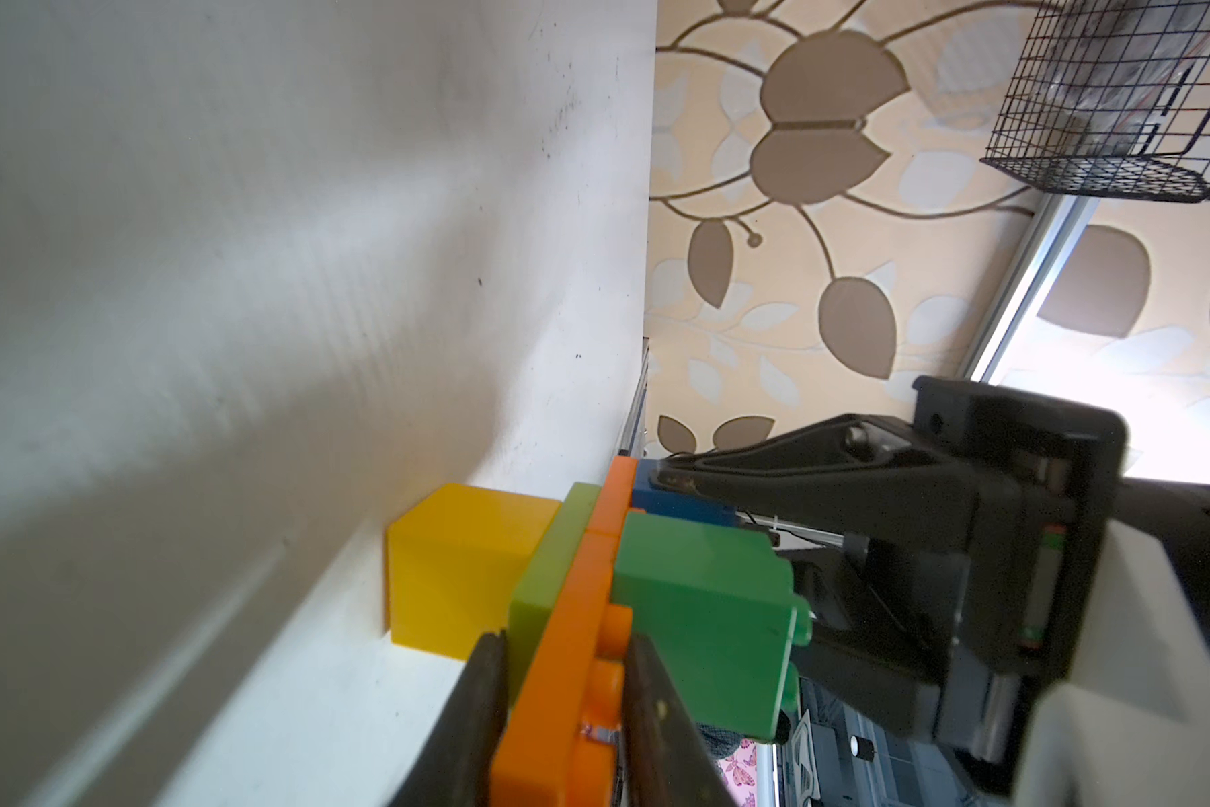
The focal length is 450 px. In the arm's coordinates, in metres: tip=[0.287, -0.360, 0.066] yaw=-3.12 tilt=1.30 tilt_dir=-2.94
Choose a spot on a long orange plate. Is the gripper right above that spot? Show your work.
Long orange plate: at (569, 629)
Going straight down, the gripper lands at: (359, 608)
Error right in the image ≈ -0.011 m, after correcting for the viewing angle (in raw pixels, the point is right of the landing spot)
Error up in the image ≈ 0.016 m, after correcting for the viewing angle (in raw pixels, the point is below the landing spot)
Image right, in the arm's axes = (cos(yaw), sin(yaw)) = (cos(-3.12), sin(-3.12)) = (-1.000, -0.022)
Image up, in the arm's axes = (-sin(yaw), cos(yaw)) = (0.022, -1.000)
Move = error right × image right + error up × image up = -0.011 × (-1.000, -0.022) + 0.016 × (0.022, -1.000) = (0.011, -0.016) m
Target = tip + move = (0.287, -0.360) + (0.011, -0.016) = (0.298, -0.376) m
Distance to move = √(0.011² + (-0.016)²) = 0.019 m
Lined up (within 0.02 m)? 0.019 < 0.02, so yes
